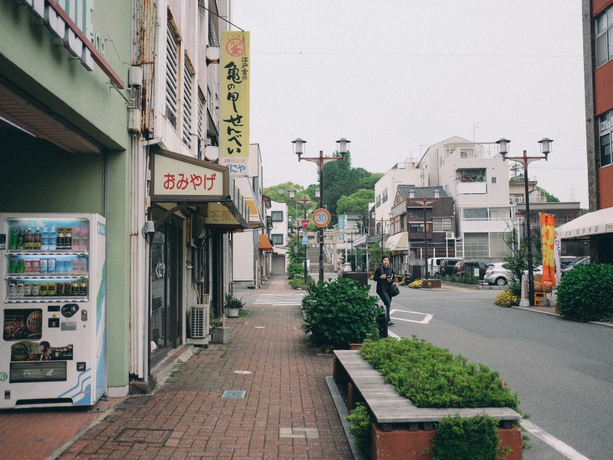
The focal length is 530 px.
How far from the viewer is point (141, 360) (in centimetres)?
690

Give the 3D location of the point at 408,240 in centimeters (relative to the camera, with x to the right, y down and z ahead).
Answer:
(1090, 114, 5658)

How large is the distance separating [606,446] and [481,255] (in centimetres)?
5257

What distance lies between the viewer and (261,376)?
8.17 meters

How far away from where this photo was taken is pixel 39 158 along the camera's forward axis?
21.3ft

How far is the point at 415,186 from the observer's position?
2722 inches

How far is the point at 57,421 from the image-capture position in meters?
5.68

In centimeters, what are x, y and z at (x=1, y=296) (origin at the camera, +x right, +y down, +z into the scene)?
(-337, 74, 581)

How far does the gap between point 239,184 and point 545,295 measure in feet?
58.6

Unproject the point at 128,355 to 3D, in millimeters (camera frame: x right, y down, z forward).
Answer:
(-2278, 1603, 6770)

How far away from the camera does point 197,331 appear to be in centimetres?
1081

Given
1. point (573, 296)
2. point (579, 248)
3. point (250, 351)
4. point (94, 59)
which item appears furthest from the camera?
point (579, 248)

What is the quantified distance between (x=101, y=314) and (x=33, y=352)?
0.82 m

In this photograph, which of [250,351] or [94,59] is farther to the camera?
[250,351]

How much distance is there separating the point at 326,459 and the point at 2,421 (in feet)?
11.6

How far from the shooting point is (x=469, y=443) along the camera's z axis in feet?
13.4

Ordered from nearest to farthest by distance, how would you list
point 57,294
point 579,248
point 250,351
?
point 57,294 → point 250,351 → point 579,248

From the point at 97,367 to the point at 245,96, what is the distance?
6568mm

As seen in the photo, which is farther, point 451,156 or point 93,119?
point 451,156

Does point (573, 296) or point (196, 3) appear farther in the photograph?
point (573, 296)

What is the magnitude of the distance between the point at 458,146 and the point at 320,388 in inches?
2349

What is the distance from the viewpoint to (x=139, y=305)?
270 inches

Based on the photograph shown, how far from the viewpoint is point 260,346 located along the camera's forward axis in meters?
11.2
